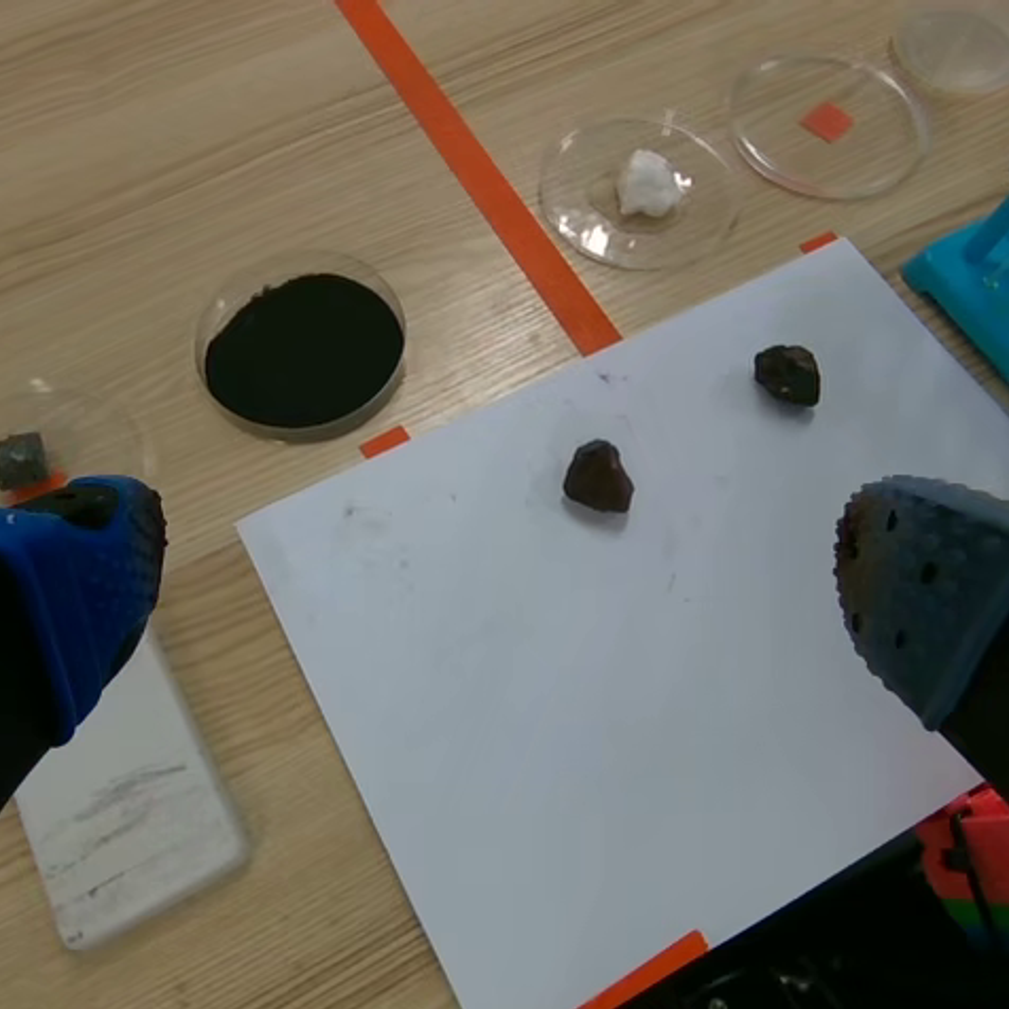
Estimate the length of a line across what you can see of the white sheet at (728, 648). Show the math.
Real span ≈ 21.2 cm
Endpoints: (591, 358), (835, 874)
Span in the image = √((835 - 591)² + (874 - 358)²) = 571 px
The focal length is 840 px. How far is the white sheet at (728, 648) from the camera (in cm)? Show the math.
Distance from the camera = focal length · real span / span in the image = 840 · 21.2 / 571 = 31.2 cm
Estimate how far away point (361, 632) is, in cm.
30.8
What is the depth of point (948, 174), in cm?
39.0
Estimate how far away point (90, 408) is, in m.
0.348
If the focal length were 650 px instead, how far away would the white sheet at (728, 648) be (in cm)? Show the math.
Distance from the camera = focal length · real span / span in the image = 650 · 21.2 / 571 = 24.1 cm
